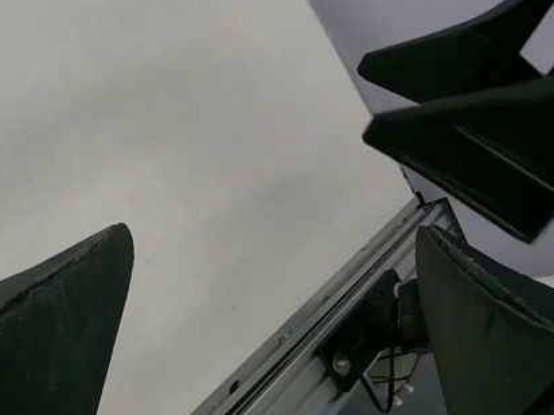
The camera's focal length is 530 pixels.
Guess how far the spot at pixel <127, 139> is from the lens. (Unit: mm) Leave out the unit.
574
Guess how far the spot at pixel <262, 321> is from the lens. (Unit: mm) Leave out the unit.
627
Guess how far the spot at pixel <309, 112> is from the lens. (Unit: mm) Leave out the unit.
772
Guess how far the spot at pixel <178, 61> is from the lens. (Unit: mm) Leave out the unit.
644
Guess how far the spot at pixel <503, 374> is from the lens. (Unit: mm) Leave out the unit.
88
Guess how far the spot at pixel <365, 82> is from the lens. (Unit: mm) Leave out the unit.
881
